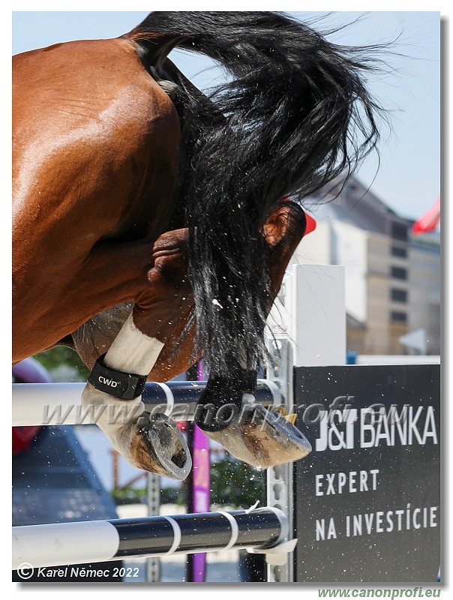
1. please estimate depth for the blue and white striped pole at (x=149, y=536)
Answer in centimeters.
It's 311.9 cm away.
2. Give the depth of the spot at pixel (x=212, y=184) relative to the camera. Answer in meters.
2.549 m from the camera.
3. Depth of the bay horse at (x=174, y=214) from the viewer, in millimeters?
It's about 2588 mm away.
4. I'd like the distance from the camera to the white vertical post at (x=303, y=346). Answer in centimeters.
Somewhere near 347.7 cm.
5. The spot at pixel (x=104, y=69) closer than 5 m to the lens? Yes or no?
Yes.
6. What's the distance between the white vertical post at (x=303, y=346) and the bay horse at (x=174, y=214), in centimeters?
Roughly 101.2 cm in a straight line.
